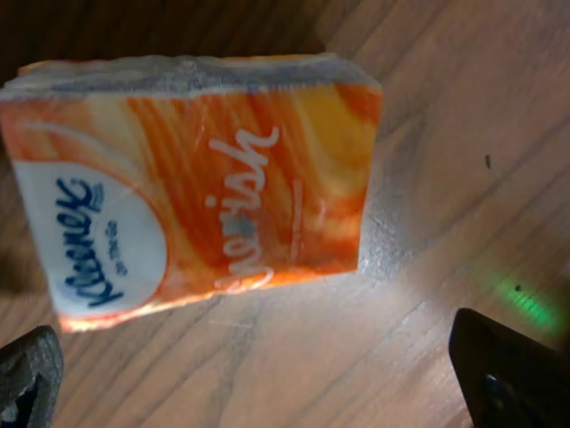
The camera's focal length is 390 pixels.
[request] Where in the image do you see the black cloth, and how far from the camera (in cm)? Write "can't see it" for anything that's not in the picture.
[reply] can't see it
[request] i need the depth for pixel [284, 312]
[cm] No need to be exact.
[reply] Its depth is about 14 centimetres.
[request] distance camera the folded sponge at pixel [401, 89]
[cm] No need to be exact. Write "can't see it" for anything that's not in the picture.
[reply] can't see it
[request] quick q: the orange plastic-wrapped Kleenex tissue pack at pixel [197, 189] under 20 centimetres from the cam? (Y/N)
Write "can't see it" for anything that's not in the picture.
[reply] Y.
